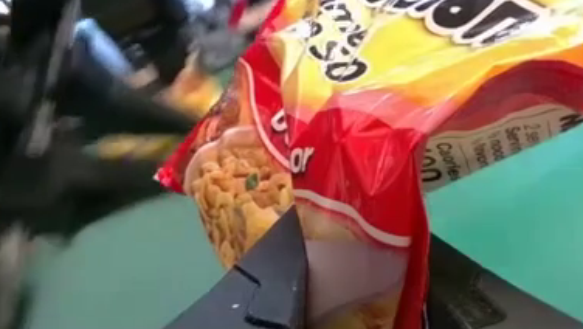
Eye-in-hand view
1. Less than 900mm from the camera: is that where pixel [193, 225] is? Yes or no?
yes
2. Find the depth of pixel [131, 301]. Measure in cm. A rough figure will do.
39cm
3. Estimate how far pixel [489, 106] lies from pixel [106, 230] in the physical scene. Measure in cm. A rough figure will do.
46cm
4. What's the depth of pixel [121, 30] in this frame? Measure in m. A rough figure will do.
0.51m
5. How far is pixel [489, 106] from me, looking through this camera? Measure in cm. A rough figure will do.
8cm
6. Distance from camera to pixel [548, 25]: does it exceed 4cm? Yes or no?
yes
